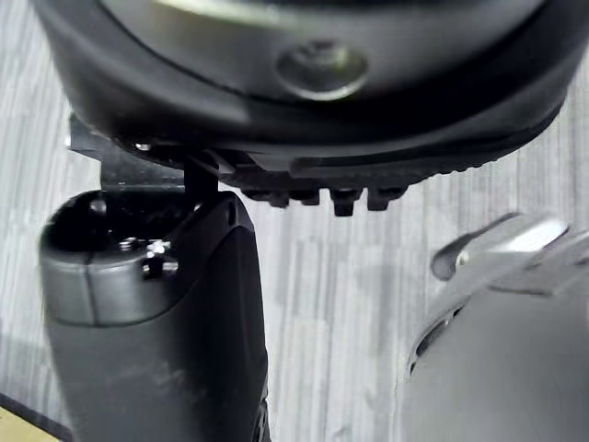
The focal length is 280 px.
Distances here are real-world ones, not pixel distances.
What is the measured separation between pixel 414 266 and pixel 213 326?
0.59 m

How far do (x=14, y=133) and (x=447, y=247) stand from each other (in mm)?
1178

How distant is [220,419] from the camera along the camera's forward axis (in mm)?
66

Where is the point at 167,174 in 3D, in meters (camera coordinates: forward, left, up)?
(0.060, 0.028, 0.011)

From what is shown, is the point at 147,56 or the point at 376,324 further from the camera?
the point at 376,324

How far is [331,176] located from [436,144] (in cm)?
2.5

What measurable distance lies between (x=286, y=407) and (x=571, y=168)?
0.77 metres

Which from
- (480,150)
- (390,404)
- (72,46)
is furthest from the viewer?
(390,404)

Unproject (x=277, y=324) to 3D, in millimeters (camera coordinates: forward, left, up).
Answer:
(640, 50, -227)

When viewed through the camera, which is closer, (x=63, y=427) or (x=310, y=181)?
(x=310, y=181)

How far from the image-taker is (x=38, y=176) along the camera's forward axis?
767 millimetres

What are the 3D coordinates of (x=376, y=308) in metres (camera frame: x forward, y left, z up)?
(0.600, -0.166, -0.179)

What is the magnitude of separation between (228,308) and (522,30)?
7.5cm

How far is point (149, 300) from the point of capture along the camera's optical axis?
0.05m

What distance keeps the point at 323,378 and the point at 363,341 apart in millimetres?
122

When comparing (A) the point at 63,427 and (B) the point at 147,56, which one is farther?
(A) the point at 63,427

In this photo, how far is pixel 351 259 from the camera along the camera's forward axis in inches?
24.23

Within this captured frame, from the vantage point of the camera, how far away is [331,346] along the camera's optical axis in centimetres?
61.5

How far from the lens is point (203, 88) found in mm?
48

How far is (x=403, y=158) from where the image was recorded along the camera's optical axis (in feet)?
0.21

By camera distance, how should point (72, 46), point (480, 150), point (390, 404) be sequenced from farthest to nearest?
1. point (390, 404)
2. point (480, 150)
3. point (72, 46)

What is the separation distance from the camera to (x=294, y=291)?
2.088 ft

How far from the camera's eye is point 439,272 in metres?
0.57
